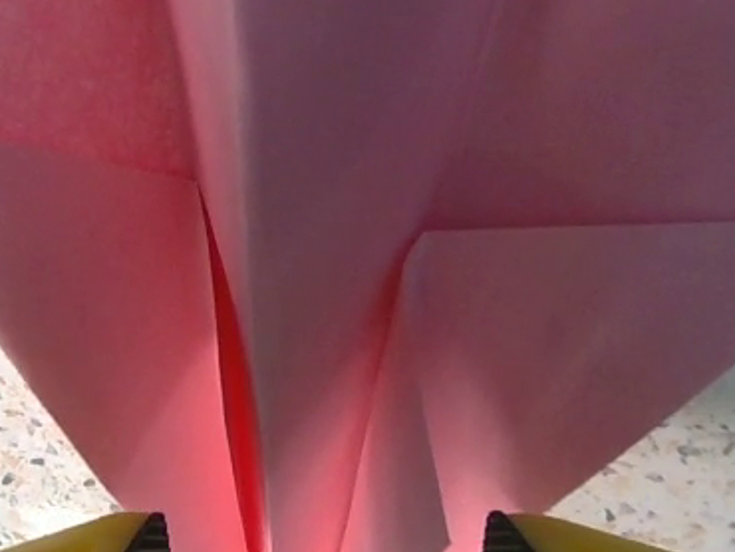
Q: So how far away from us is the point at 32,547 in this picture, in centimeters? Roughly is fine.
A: 8
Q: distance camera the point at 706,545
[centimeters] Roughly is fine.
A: 12
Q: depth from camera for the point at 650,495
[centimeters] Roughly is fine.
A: 12
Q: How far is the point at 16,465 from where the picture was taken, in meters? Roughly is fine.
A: 0.14
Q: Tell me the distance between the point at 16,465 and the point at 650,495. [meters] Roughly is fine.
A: 0.11
